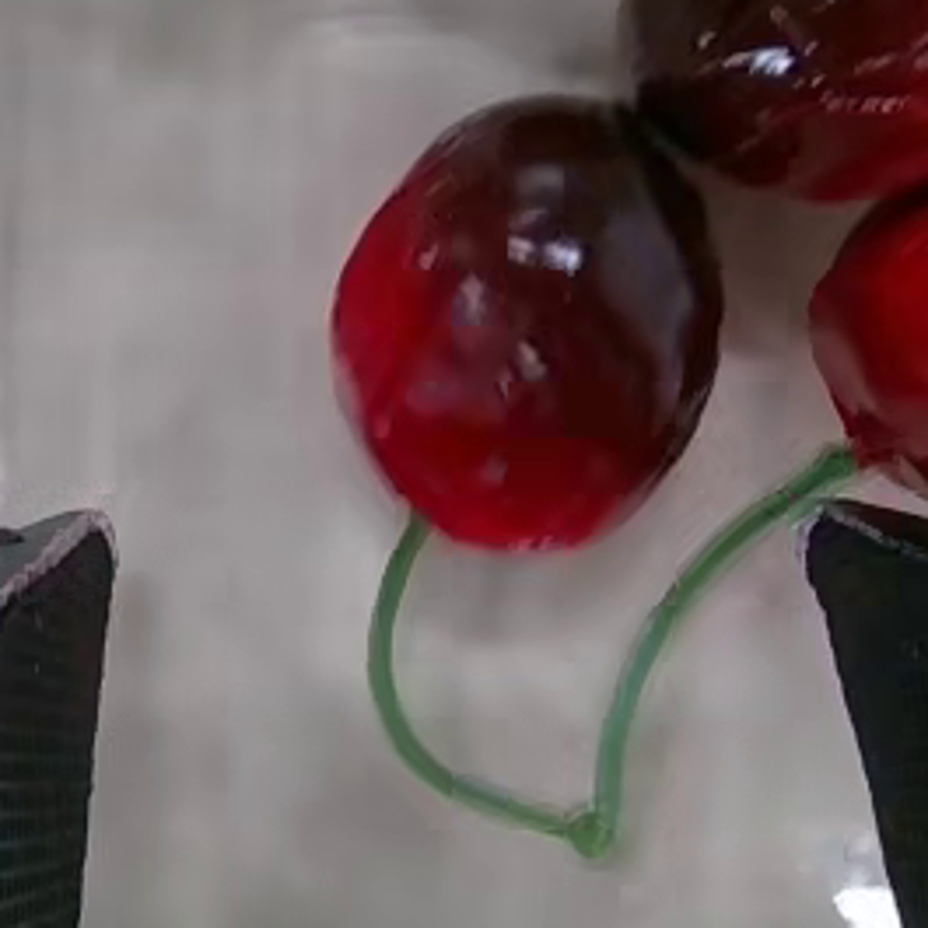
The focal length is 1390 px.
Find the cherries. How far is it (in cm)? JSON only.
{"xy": [534, 316], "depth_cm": 9.1}
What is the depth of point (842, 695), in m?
0.105
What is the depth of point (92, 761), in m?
0.120
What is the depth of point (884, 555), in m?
0.095
